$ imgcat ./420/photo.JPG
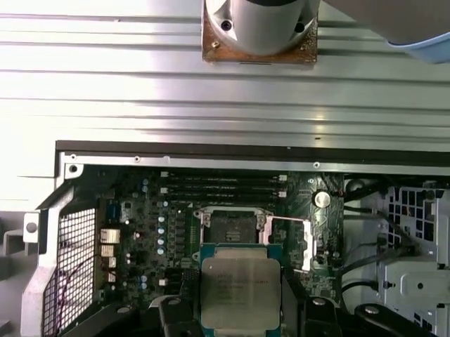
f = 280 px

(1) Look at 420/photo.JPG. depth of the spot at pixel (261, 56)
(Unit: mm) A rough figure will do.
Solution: About 377 mm from the camera.
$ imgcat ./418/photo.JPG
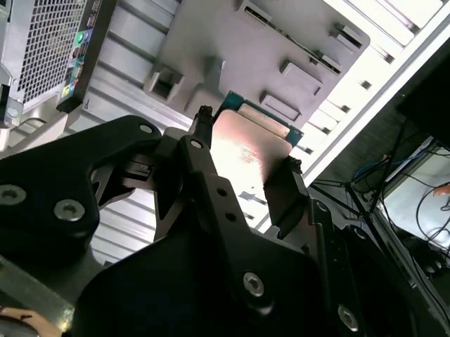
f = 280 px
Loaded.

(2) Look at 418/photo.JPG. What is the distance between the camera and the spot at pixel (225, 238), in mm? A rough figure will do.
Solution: 70 mm or so.
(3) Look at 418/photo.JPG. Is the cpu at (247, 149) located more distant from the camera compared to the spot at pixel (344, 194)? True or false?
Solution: False.
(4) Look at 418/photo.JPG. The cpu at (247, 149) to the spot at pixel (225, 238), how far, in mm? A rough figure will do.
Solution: Roughly 79 mm in a straight line.
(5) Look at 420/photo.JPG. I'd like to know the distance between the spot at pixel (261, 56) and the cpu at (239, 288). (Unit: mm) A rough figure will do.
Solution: Straight line: 319 mm.
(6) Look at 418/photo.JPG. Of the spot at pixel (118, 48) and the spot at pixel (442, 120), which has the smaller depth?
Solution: the spot at pixel (118, 48)
